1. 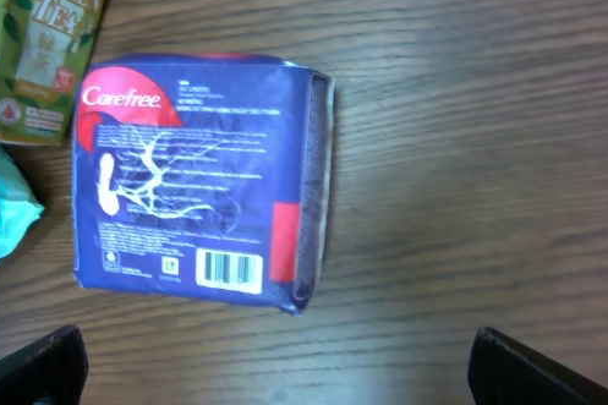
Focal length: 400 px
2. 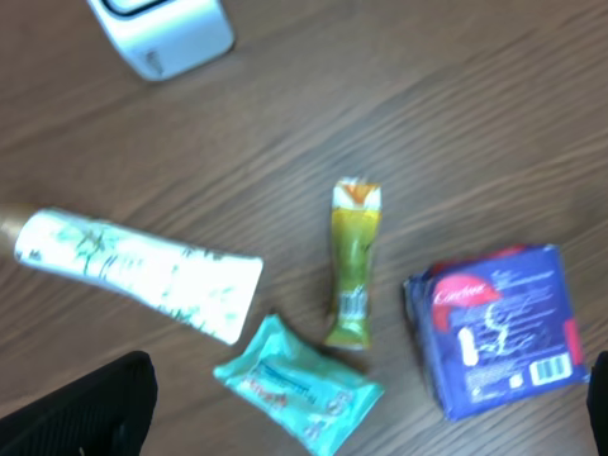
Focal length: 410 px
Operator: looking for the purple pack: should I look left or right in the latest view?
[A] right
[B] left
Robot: [A] right
